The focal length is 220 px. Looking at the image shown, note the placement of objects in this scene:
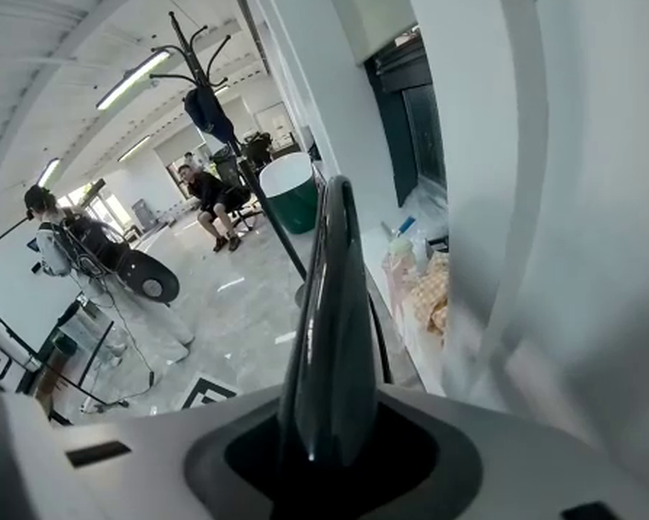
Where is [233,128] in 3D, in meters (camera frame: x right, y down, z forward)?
(-0.427, -0.619, 0.918)

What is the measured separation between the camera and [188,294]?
2.358 m

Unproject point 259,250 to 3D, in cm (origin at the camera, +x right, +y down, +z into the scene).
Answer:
(-75.6, -11.4, 249.5)

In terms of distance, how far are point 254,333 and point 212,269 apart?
1526 millimetres

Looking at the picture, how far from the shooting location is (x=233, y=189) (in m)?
2.938

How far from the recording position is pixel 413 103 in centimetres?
80.2

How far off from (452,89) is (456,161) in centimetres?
6.9

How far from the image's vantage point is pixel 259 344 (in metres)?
1.370

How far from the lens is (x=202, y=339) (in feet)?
5.372

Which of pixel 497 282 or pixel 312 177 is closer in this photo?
pixel 497 282

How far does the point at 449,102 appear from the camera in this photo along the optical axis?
15.7 centimetres

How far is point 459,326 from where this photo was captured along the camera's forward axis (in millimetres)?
322

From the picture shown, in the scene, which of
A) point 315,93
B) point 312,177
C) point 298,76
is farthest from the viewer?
point 312,177

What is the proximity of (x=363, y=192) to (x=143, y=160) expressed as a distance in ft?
21.013

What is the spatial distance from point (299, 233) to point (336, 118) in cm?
168.2

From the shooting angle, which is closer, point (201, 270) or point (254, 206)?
point (201, 270)

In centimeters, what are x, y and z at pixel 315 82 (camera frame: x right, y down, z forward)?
(-3.8, -69.2, 73.4)

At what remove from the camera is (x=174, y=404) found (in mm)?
1183

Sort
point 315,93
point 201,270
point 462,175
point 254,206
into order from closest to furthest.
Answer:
point 462,175
point 315,93
point 201,270
point 254,206

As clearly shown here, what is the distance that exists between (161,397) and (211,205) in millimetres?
2396

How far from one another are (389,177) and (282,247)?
1.561 meters

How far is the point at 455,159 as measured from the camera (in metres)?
0.189

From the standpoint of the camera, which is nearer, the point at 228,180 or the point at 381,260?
the point at 381,260
